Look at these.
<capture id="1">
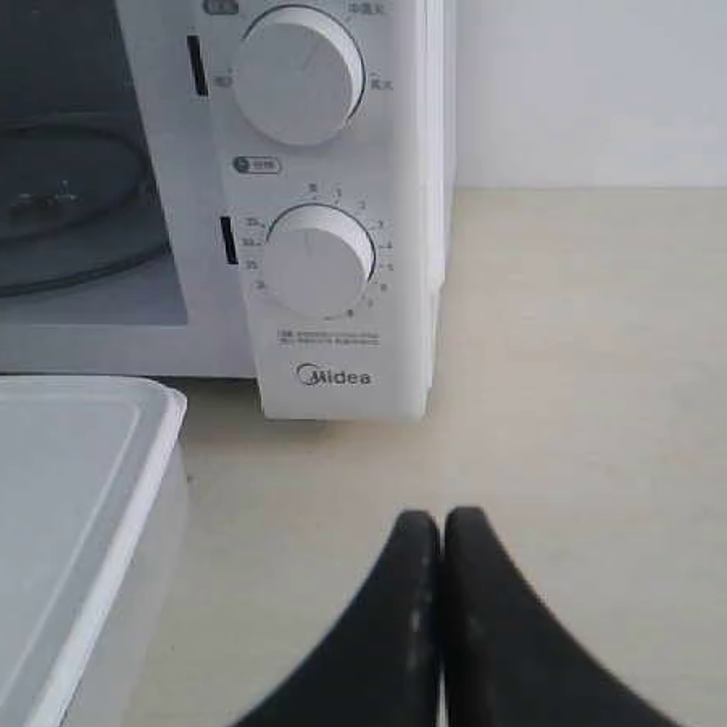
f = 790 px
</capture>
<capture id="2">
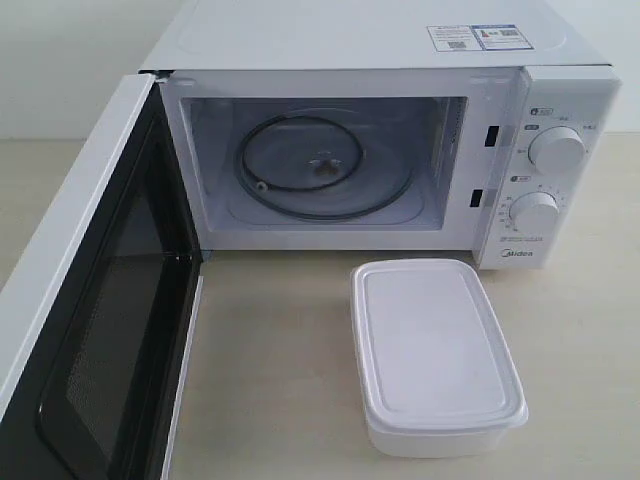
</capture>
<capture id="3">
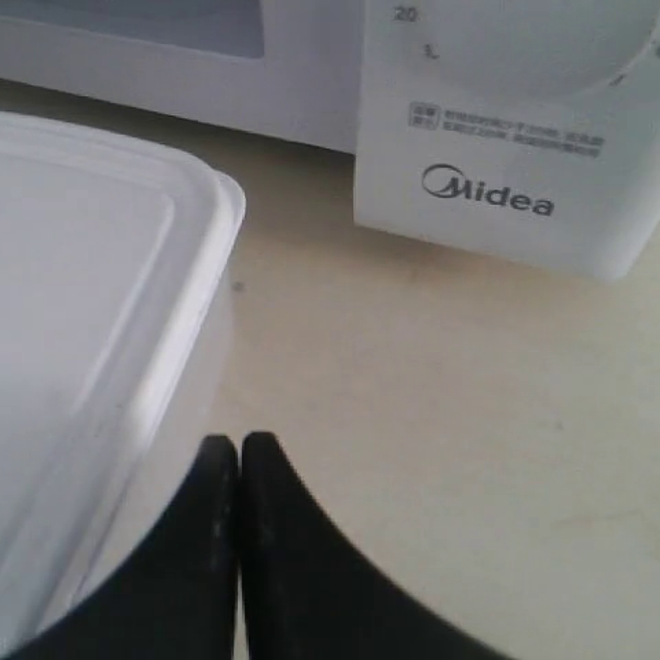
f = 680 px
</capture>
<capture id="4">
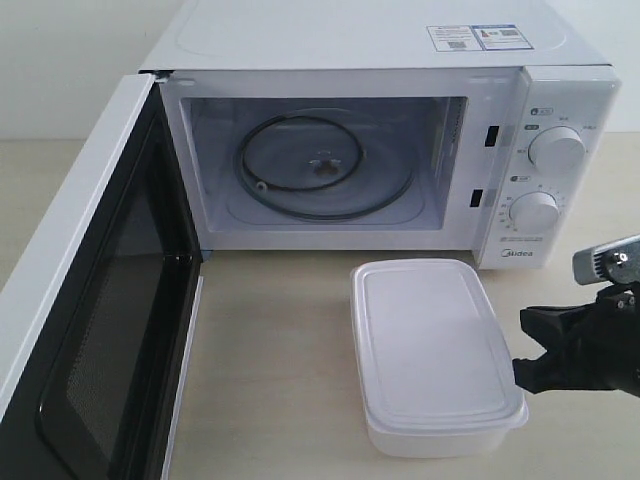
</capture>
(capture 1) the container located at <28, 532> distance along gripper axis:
14 cm
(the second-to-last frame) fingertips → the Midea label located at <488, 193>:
12 cm
